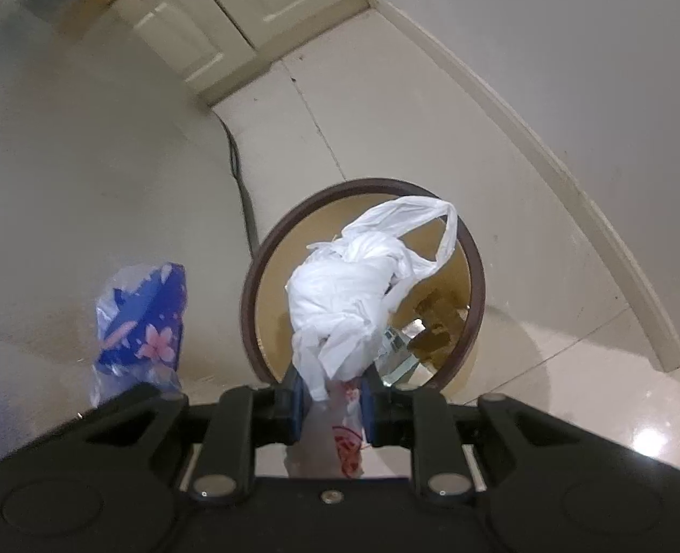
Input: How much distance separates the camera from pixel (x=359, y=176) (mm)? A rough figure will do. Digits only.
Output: 724
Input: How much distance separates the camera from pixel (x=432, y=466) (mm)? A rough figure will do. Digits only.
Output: 62
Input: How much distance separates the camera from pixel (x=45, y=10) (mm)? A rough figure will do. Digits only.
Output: 412
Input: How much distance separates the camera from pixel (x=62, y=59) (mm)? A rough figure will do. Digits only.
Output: 432
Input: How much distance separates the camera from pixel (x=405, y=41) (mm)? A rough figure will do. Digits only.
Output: 823
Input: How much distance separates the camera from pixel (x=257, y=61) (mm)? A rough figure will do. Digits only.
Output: 960
